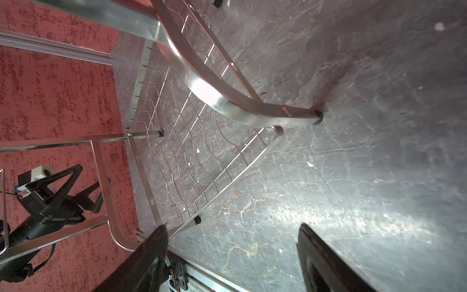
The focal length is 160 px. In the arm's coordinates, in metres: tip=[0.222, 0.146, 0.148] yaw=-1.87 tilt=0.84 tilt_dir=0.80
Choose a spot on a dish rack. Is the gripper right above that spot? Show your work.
Dish rack: at (203, 129)
Spot straight below the gripper: (313, 179)
Error right in the image ~ -0.204 m
Error up in the image ~ 0.049 m
Image right, in the arm's axes = (cos(yaw), sin(yaw)) = (cos(-1.87), sin(-1.87)) = (-0.295, -0.956)
Image up, in the arm's axes = (-sin(yaw), cos(yaw)) = (0.956, -0.295)
Move = error right * image right + error up * image up = -0.204 * (-0.295, -0.956) + 0.049 * (0.956, -0.295) = (0.107, 0.181) m
New position = tip + move = (0.222, 0.146) + (0.107, 0.181) = (0.329, 0.327) m
Distance to move = sqrt(0.107**2 + 0.181**2) = 0.210 m
Lined up (within 0.02 m)? 0.210 >= 0.02, so no
